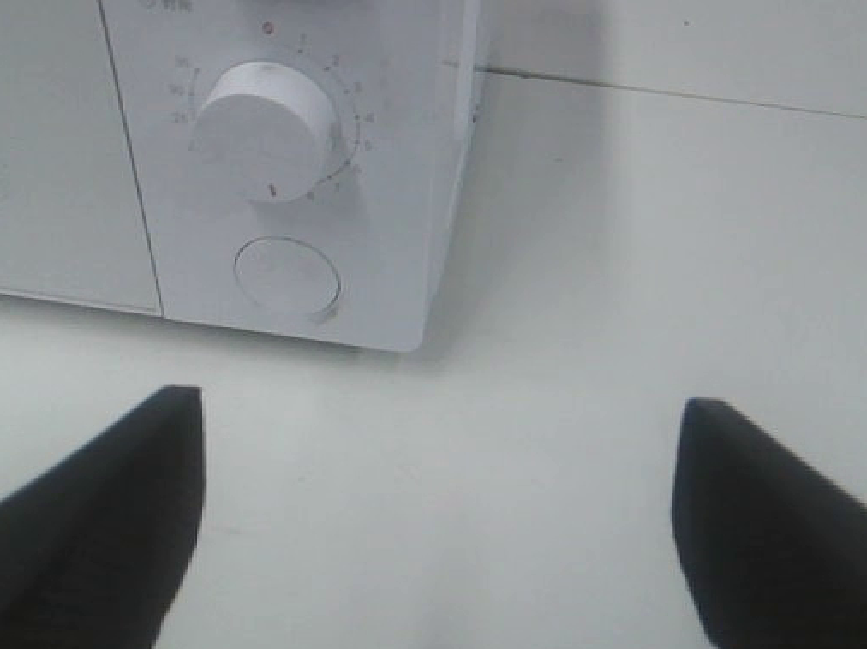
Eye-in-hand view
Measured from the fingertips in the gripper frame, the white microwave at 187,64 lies 7.5cm left, 3.5cm up and 14.7cm forward.
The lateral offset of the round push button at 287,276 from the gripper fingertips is 5.5cm left.
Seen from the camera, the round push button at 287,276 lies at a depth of 28.3cm.
